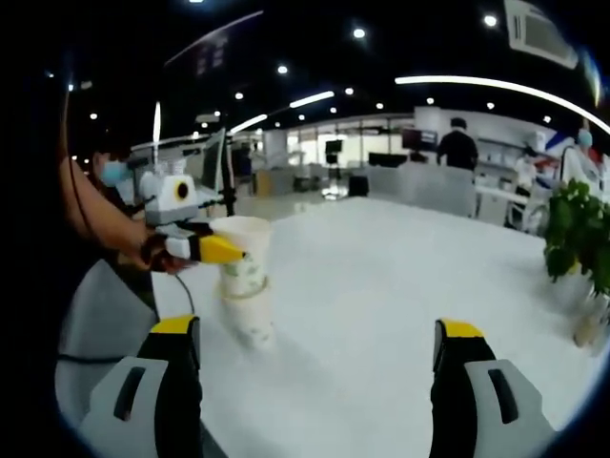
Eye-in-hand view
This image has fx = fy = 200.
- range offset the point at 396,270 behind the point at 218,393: 28.3 cm
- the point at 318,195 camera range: 543.9 cm
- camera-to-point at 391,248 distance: 57.3 cm
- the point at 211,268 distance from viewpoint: 49.1 cm
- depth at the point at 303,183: 587.0 cm
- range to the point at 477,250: 51.1 cm
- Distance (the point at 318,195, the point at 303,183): 75.2 cm
